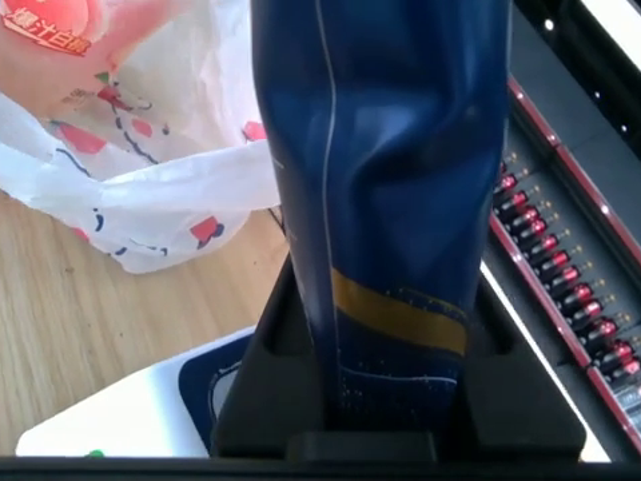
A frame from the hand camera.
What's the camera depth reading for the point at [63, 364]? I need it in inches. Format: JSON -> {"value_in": 7.6}
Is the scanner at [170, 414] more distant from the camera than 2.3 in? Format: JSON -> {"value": true}
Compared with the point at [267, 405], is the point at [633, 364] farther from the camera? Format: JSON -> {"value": true}
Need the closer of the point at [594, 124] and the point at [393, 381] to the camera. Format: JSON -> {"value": "point at [393, 381]"}
